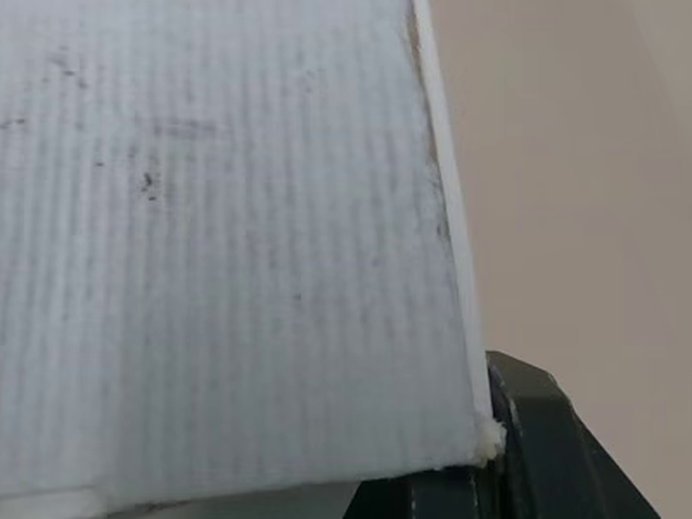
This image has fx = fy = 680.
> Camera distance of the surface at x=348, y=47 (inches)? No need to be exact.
3 inches, roughly.
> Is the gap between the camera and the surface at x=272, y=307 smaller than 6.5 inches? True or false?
True
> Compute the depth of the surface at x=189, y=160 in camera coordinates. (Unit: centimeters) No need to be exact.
8 centimeters, roughly.
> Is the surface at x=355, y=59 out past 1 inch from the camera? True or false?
True
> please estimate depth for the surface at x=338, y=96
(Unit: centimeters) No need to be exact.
Roughly 8 centimeters.
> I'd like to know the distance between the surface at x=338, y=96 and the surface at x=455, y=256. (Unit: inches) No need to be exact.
Somewhere around 1 inch.
